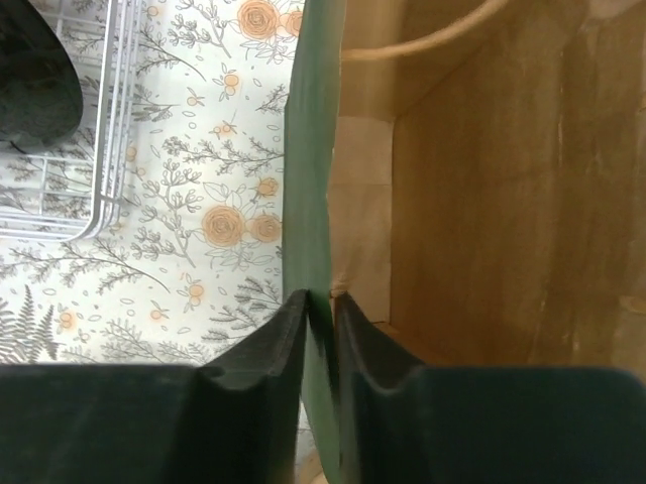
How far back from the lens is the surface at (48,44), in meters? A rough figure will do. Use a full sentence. The camera is separated from the surface at (48,44) by 0.24 meters.
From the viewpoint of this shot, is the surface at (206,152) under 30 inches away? yep
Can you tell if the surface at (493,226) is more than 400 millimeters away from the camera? nope
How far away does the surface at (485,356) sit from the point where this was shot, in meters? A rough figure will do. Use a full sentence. The distance from the camera to the surface at (485,356) is 0.24 meters.
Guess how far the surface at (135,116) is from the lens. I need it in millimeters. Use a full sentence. The camera sees the surface at (135,116) at a depth of 364 millimeters.
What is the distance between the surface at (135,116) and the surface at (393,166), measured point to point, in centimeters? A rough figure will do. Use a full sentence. The Euclidean distance from the surface at (135,116) to the surface at (393,166) measures 25 centimeters.
